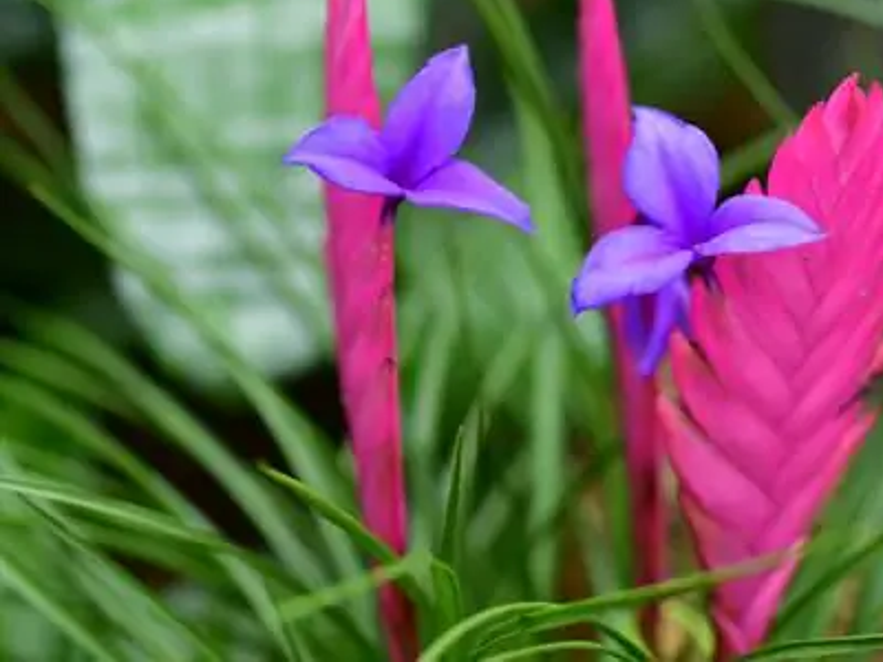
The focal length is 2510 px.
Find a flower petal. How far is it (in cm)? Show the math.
Pixel: (431, 115)
Edge pixels: (400, 182), (464, 47)
Size in pixels = sqrt((464 - 400)^2 + (182 - 47)^2) = 149 px
Real size: about 2.7 cm
Distance from the camera = focal length * real size / size in pixels = 2510 * 2.7 / 149 = 45.5 cm
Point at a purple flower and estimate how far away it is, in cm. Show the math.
Pixel: (676, 230)
Edge pixels: (628, 314), (718, 159)
Size in pixels = sqrt((718 - 628)^2 + (314 - 159)^2) = 179 px
Real size: about 3.1 cm
Distance from the camera = focal length * real size / size in pixels = 2510 * 3.1 / 179 = 43.5 cm
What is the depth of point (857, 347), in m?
0.450
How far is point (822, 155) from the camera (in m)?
0.435
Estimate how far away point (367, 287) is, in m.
0.456
